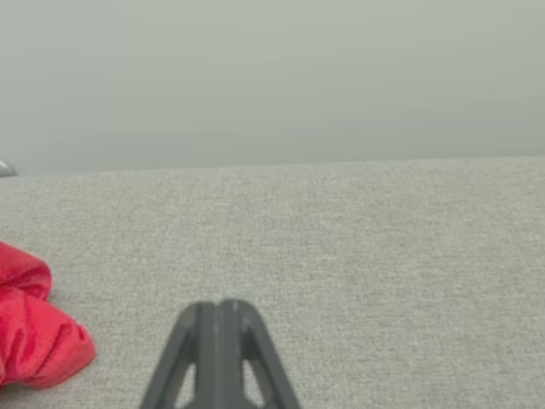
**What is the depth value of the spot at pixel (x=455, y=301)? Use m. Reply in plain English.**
The distance from the camera to the spot at pixel (x=455, y=301) is 0.326 m.

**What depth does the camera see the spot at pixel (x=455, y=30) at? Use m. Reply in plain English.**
The spot at pixel (x=455, y=30) appears at a camera distance of 0.642 m.

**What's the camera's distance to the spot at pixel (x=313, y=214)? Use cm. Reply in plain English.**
The spot at pixel (x=313, y=214) appears at a camera distance of 40.2 cm.

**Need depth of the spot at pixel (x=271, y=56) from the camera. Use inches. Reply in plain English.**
The camera sees the spot at pixel (x=271, y=56) at a depth of 26.1 in.

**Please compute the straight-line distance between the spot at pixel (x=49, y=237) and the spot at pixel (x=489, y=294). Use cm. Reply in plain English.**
Straight-line distance, the spot at pixel (x=49, y=237) to the spot at pixel (x=489, y=294): 24.6 cm.

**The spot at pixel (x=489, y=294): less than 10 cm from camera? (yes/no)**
No.

